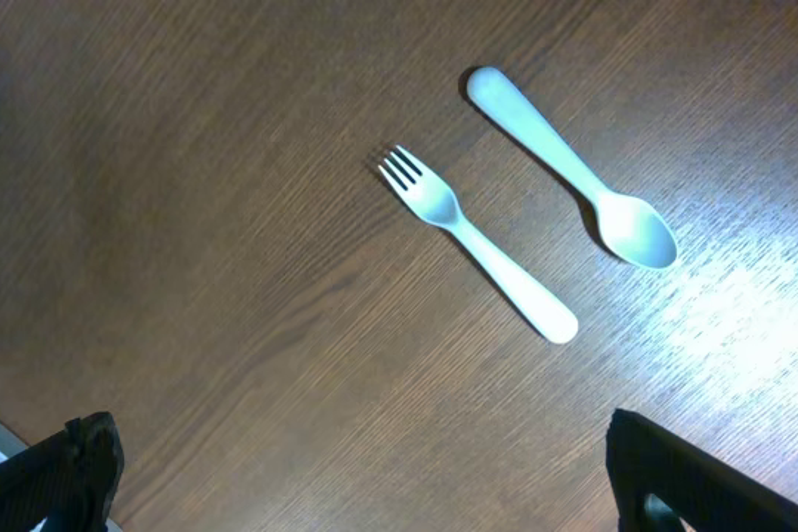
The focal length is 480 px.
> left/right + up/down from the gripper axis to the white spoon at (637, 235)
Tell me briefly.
It's 16.9 centimetres to the right and 3.1 centimetres down.
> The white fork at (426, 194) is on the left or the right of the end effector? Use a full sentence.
From the hand's current position, the white fork at (426, 194) is to the right.
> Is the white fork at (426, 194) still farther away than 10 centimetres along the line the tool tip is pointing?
yep
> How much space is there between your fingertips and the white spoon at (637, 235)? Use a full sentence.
The gap from the gripper tips to the white spoon at (637, 235) is around 25.9 centimetres.
